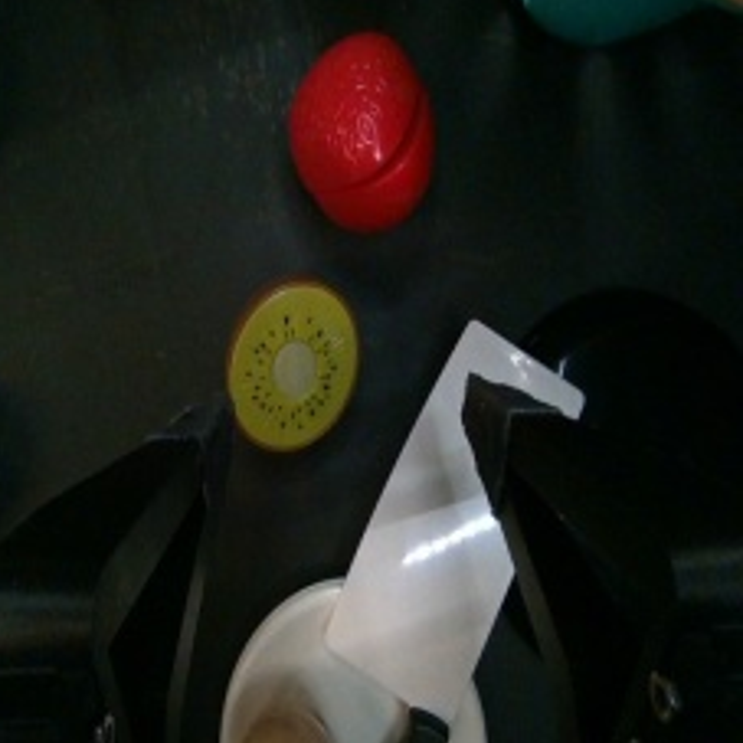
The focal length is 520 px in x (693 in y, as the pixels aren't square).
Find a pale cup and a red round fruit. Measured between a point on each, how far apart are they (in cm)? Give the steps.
Pale cup: pixel (325, 695), depth ≈ 22.2 cm
Red round fruit: pixel (361, 126), depth ≈ 19.2 cm
Difference across the image ≈ 17.5 cm
Depth difference = 22.2 - 19.2 = 3.0 cm
Straight-line distance = √(difference across the image² + depth difference²) = √(17.5² + 3.0²) = 17.8 cm
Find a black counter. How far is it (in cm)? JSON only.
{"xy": [103, 230], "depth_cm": 24.1}
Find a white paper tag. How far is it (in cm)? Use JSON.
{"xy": [456, 525], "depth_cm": 21.8}
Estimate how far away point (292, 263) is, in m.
0.24
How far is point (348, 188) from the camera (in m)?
0.20
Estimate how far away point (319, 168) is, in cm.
20.1
